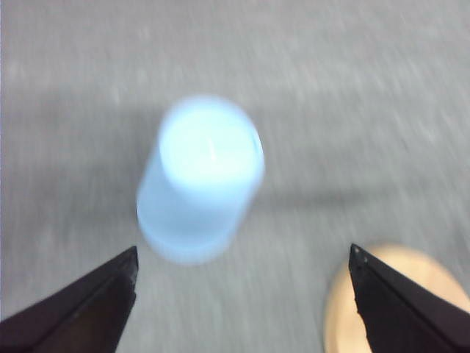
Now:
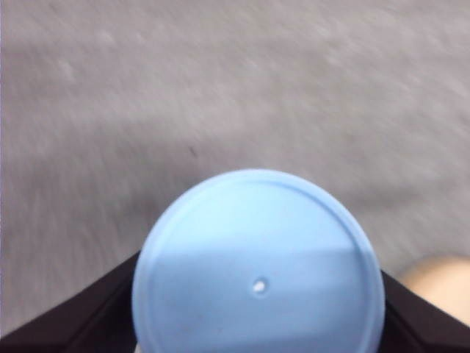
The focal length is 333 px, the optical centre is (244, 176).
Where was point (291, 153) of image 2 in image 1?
[268, 168]
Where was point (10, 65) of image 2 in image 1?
[80, 103]
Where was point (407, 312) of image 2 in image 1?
on the gripper
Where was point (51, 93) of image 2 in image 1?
[105, 123]
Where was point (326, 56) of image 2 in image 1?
[297, 102]
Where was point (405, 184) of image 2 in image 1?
[353, 195]
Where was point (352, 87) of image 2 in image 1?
[315, 124]
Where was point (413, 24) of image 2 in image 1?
[365, 80]
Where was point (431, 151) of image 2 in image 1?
[375, 172]
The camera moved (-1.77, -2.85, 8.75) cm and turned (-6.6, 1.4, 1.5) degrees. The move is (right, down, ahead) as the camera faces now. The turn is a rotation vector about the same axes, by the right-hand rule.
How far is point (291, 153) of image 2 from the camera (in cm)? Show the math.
In image 1: (268, 168)
Lens distortion: small
Without the rotation = (268, 168) rotated by (6.6, -1.4, -1.5) degrees = (259, 129)
Parallax in x = 259 − 291 = -32 px
Pixels from centre = 259 − 244 = 15 px
Depth = (focal length × move right − pixels from centre × move ahead) ÷ parallax = (333 × (-1.77) − 15 × 8.75) ÷ (-32) = (-589.41 − 131.25) ÷ (-32) = -720.66 ÷ (-32) = 22.5 cm
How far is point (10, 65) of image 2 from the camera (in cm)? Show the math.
In image 1: (80, 103)
Lens distortion: small
Without the rotation = (80, 103) rotated by (6.6, -1.4, -1.5) degrees = (62, 65)
Parallax in x = 62 − 10 = 52 px
Pixels from centre = 62 − 244 = -182 px
Depth = (focal length × move right − pixels from centre × move ahead) ÷ parallax = (333 × (-1.77) − (-182) × 8.75) ÷ 52 = (-589.41 − (-1592.5)) ÷ 52 = 1003.09 ÷ 52 = 19.3 cm
